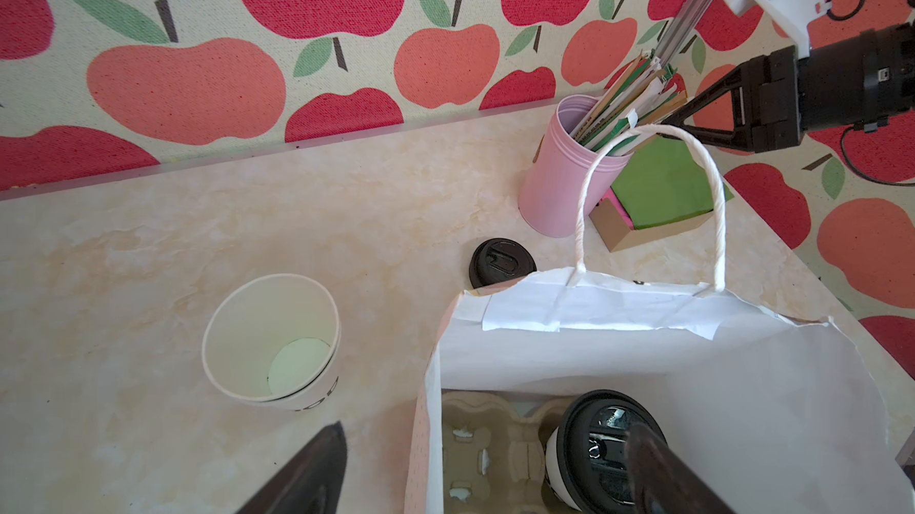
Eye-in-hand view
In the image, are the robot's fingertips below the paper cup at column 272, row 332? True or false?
True.
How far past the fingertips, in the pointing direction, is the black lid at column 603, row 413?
Something like 11.9 centimetres.
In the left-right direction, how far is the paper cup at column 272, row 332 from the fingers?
Roughly 19.4 centimetres to the left for the paper cup at column 272, row 332.
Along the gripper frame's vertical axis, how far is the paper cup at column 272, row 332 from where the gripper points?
The up/down offset of the paper cup at column 272, row 332 from the tool axis, in the gripper frame, is 12.1 centimetres down.
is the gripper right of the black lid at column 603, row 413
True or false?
False.
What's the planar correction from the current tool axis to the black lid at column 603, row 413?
The sideways and vertical offset from the gripper's axis to the black lid at column 603, row 413 is 9.1 centimetres to the right and 14.1 centimetres down.
